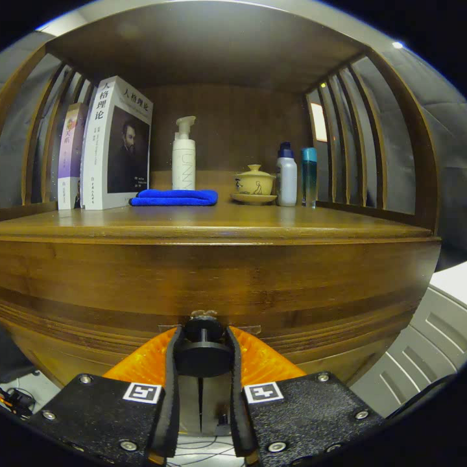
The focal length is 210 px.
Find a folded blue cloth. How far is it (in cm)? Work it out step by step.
Pixel: (174, 197)
Edges: (133, 198), (217, 197)
Size in pixels = sqrt((217 - 133)^2 + (198 - 197)^2) = 84 px
Real size: about 13.8 cm
Depth = focal length * real size / size in pixels = 210 * 13.8 / 84 = 34.5 cm
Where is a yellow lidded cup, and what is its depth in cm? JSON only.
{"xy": [254, 180], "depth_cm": 34.7}
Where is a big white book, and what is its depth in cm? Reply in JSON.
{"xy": [115, 146], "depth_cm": 27.9}
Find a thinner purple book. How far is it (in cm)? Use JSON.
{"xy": [69, 155], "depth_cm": 28.5}
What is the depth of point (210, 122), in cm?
43.0
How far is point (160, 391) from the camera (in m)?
0.06
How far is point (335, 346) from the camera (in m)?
0.15
